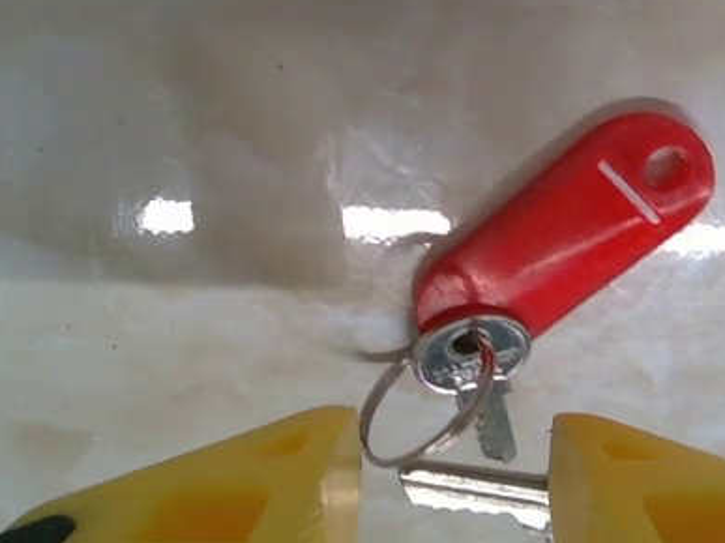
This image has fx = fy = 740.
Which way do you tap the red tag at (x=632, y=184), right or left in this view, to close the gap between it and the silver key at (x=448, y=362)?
left
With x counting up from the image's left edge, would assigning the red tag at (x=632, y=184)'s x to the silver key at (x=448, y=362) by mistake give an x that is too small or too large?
too large
